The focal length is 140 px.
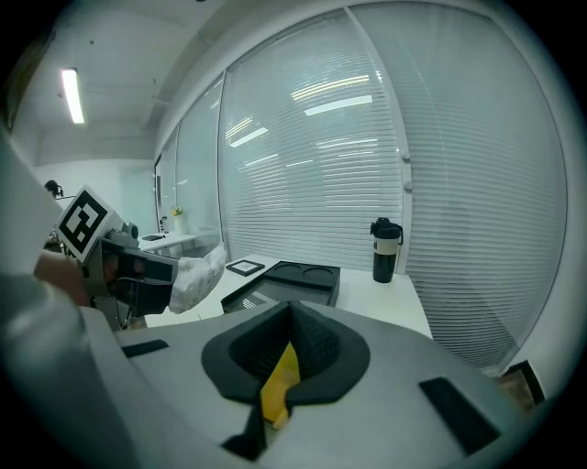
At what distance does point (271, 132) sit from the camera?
63.1 cm

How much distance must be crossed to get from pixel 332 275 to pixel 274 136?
69.7cm

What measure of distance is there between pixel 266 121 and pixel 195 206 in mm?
1006

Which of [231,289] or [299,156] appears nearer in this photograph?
[231,289]

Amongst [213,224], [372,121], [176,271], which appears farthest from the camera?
[213,224]

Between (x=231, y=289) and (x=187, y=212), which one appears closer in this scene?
(x=231, y=289)

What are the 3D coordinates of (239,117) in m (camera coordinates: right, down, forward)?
(-0.355, -0.753, 0.728)

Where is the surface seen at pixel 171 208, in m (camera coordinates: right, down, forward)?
(-1.790, -0.337, 1.620)

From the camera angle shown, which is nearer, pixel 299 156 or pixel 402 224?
pixel 402 224

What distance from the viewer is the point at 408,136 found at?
35.4 cm

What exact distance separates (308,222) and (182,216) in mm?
1519

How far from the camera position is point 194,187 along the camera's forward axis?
3.667 feet

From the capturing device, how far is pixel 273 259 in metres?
0.713

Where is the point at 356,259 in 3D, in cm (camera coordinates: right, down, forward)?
(25.6, 11.6, 53.1)

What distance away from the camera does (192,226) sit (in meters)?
1.256

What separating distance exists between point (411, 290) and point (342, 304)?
230mm

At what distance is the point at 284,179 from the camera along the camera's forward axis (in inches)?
25.22

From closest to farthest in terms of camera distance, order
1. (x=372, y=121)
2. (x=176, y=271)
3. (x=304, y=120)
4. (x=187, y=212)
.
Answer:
(x=176, y=271), (x=372, y=121), (x=304, y=120), (x=187, y=212)

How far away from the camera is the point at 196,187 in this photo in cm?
109.6

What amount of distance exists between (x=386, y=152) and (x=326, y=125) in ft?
0.889

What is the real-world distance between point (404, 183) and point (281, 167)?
52.9 centimetres

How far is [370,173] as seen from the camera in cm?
45.7

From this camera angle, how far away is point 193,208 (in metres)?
1.191
